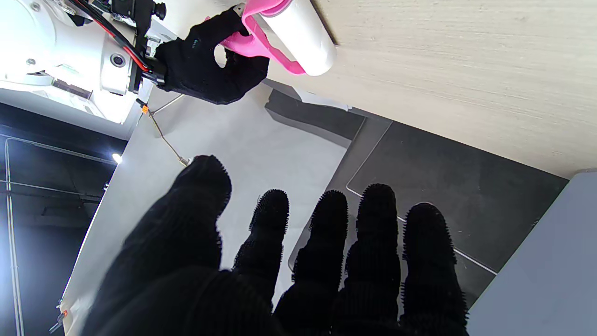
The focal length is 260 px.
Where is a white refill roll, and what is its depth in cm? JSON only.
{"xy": [297, 26], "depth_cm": 24.0}
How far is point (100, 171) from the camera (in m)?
5.261
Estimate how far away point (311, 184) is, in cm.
59.3
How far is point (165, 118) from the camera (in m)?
0.905
